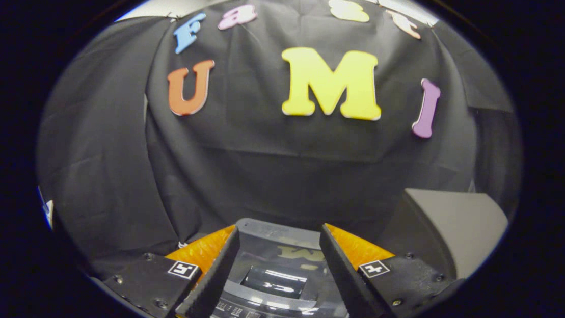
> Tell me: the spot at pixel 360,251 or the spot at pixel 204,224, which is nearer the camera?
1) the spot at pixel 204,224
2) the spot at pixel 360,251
2)
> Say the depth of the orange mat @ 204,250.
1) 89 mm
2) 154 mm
1)
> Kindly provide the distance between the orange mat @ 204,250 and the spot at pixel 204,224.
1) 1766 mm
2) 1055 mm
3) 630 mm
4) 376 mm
2)
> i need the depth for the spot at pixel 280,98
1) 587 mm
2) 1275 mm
1)
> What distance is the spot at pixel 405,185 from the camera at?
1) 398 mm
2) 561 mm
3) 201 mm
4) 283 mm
2)
